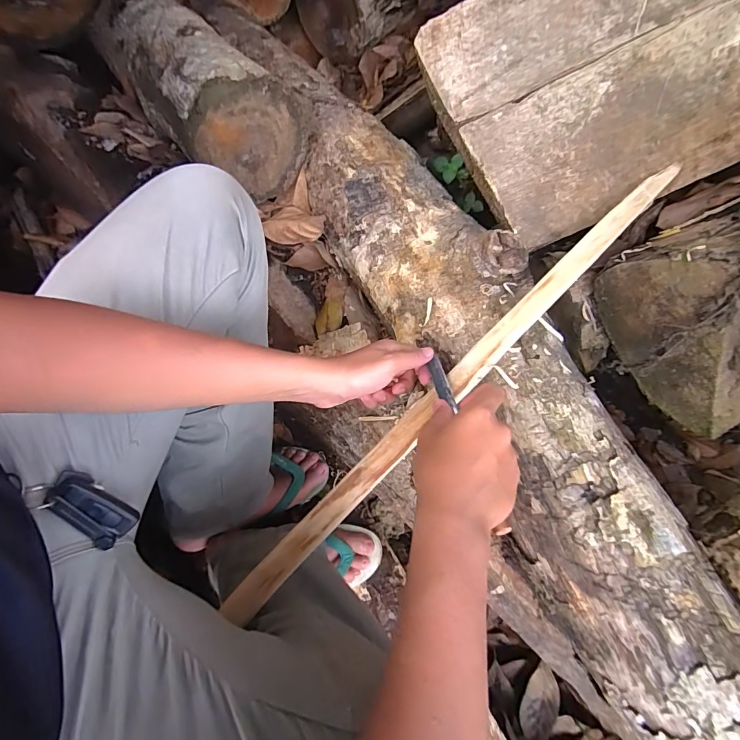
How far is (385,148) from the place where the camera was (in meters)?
0.653

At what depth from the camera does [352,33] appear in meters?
0.945

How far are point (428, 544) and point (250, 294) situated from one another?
33.3cm

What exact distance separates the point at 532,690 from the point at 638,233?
2.595 feet

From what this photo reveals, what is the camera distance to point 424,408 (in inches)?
17.41

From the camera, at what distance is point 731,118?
1.524 ft

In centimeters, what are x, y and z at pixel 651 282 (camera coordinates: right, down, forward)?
(37.4, -11.6, 53.2)

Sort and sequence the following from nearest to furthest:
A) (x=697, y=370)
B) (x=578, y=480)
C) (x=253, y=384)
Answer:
1. (x=253, y=384)
2. (x=578, y=480)
3. (x=697, y=370)

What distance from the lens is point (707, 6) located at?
1.428 feet

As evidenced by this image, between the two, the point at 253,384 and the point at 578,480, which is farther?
the point at 578,480

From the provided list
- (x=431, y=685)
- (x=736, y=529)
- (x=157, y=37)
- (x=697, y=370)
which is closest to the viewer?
(x=431, y=685)

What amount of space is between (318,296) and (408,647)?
524 millimetres

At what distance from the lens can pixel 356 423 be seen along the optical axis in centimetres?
60.5

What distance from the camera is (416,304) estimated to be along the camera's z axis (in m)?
0.530

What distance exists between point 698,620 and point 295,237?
0.693m

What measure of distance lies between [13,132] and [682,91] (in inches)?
43.56

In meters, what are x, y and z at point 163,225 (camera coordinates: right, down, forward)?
(-0.207, -0.145, 0.400)

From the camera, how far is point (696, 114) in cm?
46.7

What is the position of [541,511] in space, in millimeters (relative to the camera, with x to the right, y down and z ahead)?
(184, 152, 429)

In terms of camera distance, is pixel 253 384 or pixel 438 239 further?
pixel 438 239

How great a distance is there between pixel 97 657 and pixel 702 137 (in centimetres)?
79.5

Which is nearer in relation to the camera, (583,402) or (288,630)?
(288,630)

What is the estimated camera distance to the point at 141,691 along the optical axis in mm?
291
